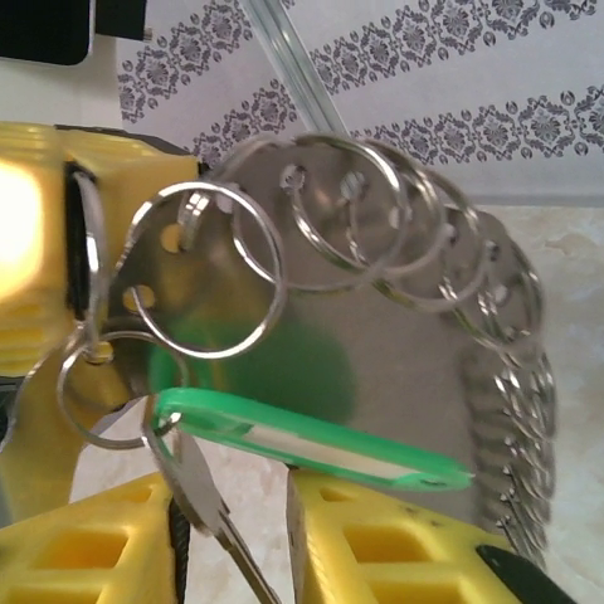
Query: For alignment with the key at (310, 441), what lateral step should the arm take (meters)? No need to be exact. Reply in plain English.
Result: The arm's lateral step to align the jaws with the key at (310, 441) is 0.01 meters to the right.
